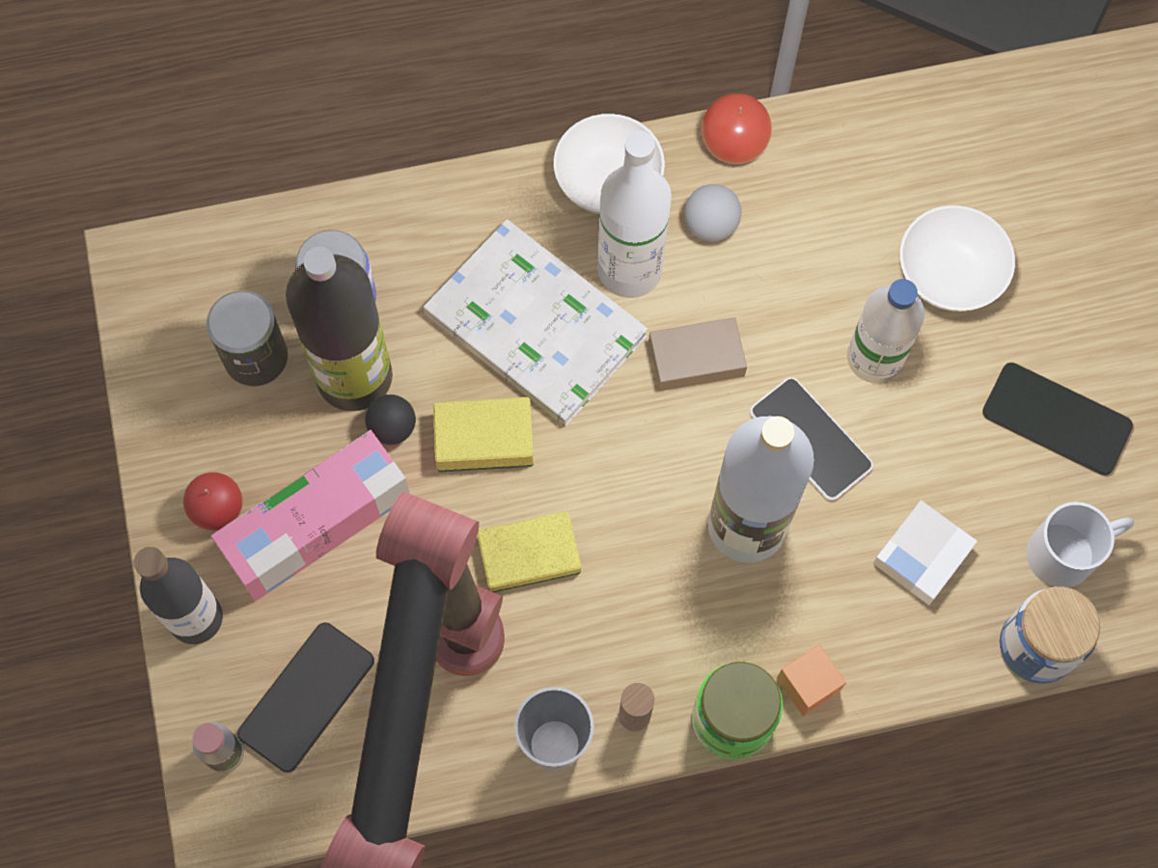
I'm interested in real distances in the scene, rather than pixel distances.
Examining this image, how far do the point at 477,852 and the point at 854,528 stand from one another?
892 millimetres

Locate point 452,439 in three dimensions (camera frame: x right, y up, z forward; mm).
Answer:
(-141, -6, 1996)

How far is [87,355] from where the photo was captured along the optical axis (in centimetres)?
284.3

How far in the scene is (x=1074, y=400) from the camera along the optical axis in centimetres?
204.8

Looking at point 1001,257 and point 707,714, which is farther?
point 1001,257

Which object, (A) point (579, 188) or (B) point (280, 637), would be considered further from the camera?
(A) point (579, 188)

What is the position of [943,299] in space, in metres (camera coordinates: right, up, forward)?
(0.423, 0.156, 2.091)

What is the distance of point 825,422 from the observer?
2.038m

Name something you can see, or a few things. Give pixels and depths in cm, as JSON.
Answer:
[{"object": "phone", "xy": [306, 697], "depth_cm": 193.0}, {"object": "box", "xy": [924, 552], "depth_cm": 196.7}]

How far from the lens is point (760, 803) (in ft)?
8.585

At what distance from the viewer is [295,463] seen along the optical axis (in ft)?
6.649

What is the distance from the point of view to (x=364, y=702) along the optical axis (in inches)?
76.27

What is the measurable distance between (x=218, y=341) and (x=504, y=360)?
1.048 feet

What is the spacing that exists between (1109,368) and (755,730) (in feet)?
2.040

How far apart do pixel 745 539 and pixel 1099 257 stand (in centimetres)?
57.8

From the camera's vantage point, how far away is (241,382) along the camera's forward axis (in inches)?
80.59

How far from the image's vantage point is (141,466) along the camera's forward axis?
2.025m

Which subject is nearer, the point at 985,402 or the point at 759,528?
the point at 759,528
